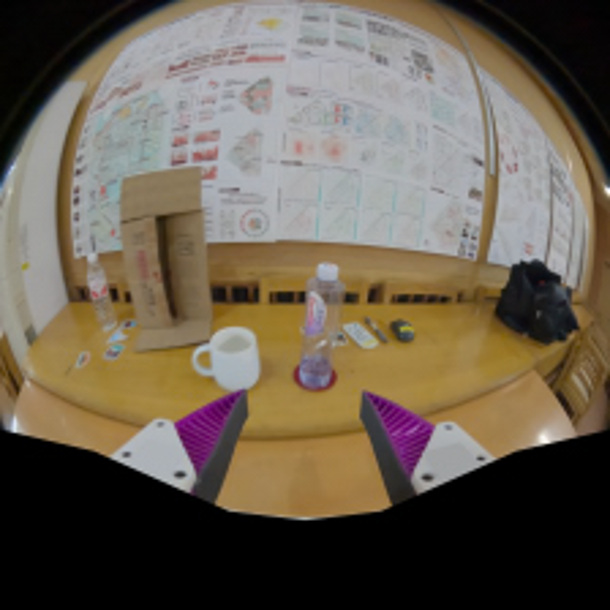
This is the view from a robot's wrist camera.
* **the bottle at x=325, y=290 grip opening:** 0.049 m
* **the bottle at x=325, y=290 depth value:** 0.348 m
